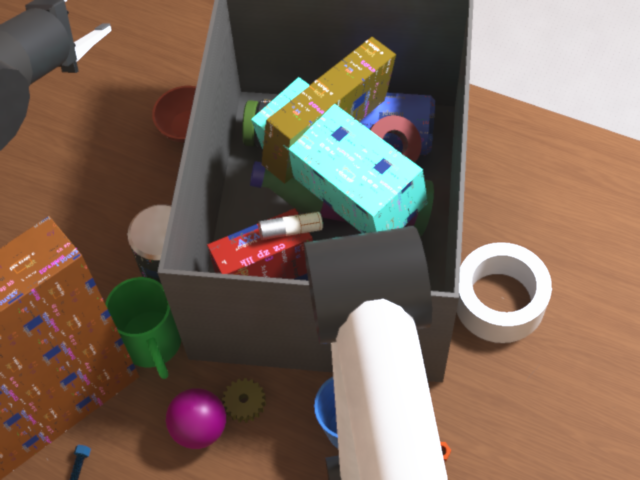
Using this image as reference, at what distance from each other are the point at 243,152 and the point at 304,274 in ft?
0.757

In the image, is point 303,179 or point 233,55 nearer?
point 303,179

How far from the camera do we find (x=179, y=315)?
1.133 m

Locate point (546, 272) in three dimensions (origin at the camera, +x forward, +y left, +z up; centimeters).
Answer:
(122.8, -26.5, -3.8)

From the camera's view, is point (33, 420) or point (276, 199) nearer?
point (33, 420)

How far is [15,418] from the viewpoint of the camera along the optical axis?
110.0 cm

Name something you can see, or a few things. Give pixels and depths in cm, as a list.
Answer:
- box (337, 88): 118.8 cm
- battery (290, 225): 117.2 cm

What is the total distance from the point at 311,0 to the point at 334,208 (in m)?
0.262

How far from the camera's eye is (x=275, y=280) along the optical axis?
40.94 inches

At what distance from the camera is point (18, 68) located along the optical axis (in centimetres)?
94.5

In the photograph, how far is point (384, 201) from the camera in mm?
1106

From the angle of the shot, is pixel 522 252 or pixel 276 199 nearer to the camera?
pixel 522 252

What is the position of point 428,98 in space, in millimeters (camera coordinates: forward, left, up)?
(1324, -137, 179)

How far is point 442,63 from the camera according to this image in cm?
133.2

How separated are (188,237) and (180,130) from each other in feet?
0.921

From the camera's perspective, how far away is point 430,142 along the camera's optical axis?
52.00 inches

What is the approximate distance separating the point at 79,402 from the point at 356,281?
58.9cm

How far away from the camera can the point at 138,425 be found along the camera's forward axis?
1.201 metres
